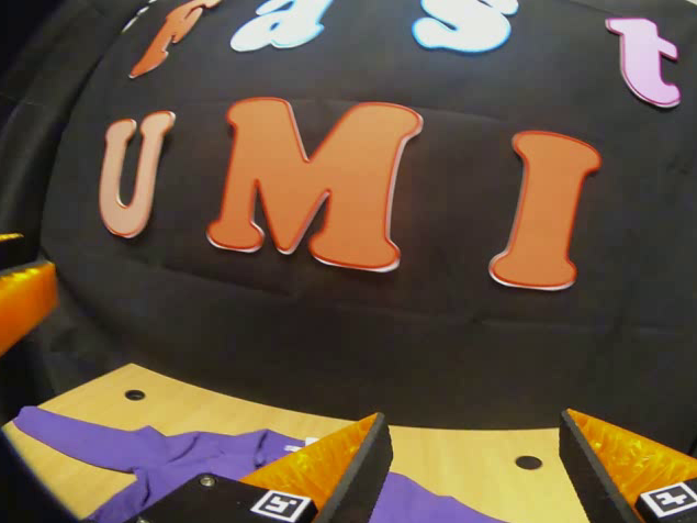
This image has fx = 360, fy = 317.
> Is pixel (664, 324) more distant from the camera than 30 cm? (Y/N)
Y
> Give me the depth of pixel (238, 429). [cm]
approximately 61.7 cm
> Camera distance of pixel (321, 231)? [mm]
approximately 573 mm
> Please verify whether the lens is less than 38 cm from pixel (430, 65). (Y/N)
N
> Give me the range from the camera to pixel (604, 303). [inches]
approximately 20.1 in
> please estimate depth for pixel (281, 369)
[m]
approximately 0.689 m
